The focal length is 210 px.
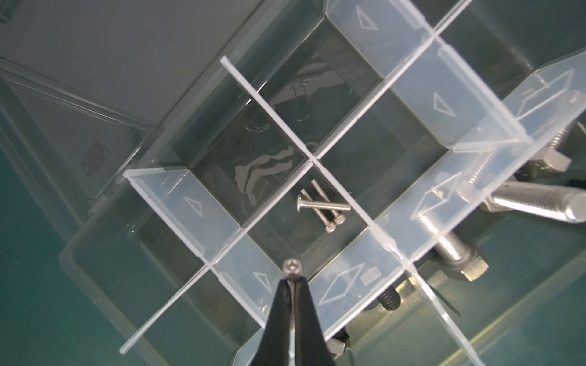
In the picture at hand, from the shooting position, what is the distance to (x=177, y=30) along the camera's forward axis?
0.15m

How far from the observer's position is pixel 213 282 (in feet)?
0.53

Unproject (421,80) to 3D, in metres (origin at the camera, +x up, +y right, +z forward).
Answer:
(0.050, 0.072, 0.113)

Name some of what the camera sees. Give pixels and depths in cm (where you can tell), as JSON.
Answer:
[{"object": "black screw", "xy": [388, 299], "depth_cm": 13.9}, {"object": "clear divider", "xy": [241, 278]}]

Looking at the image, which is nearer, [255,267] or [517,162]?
[517,162]

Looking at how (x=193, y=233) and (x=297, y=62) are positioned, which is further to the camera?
(x=297, y=62)

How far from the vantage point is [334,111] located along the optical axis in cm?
14.3

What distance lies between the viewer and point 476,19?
131 millimetres

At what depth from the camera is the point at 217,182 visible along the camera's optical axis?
156 mm

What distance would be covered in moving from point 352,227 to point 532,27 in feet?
0.52

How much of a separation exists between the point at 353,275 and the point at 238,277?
0.07 metres

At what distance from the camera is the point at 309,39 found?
142 mm

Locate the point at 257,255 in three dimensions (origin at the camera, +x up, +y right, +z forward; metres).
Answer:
(-0.052, -0.023, 0.146)

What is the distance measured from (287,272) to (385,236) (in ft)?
0.16

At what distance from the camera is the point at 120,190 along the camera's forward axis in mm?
118

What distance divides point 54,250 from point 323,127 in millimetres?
248

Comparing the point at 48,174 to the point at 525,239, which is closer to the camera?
the point at 525,239

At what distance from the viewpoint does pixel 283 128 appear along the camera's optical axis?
0.10 metres
